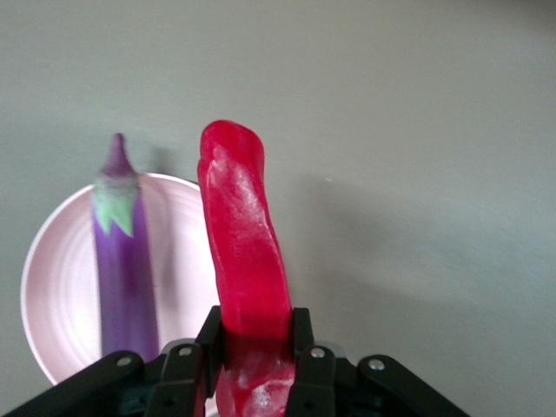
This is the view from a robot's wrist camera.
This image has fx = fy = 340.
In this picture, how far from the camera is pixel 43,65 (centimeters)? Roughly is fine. It's 28 cm away.
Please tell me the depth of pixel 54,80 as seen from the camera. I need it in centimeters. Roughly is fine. 28 cm or so.
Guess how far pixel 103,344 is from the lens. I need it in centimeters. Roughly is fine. Its depth is about 23 cm.
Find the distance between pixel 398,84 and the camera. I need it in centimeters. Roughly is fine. Around 27 cm.
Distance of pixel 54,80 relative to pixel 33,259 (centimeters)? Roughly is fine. Around 15 cm.
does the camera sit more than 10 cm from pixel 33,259 yes
